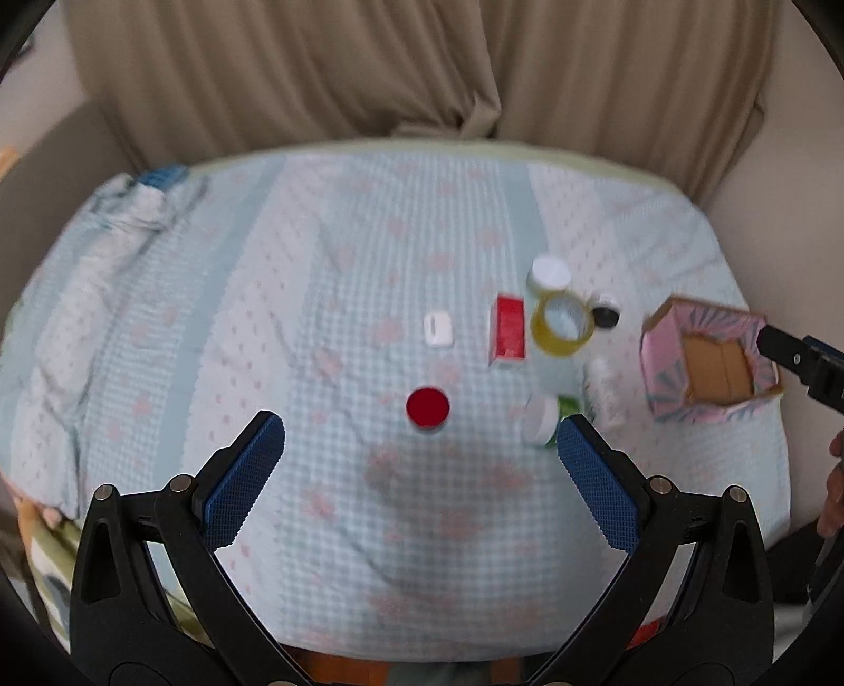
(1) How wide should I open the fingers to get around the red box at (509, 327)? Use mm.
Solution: About 50 mm.
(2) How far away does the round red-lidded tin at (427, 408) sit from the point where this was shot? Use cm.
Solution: 40.6 cm from the camera.
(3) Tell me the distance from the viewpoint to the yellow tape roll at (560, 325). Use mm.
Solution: 500 mm, roughly.
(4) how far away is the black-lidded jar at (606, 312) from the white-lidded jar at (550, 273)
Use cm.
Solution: Approximately 11.6 cm.
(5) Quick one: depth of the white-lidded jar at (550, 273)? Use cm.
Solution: Somewhere near 50.8 cm.
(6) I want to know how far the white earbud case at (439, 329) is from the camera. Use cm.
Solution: Close to 48.6 cm.
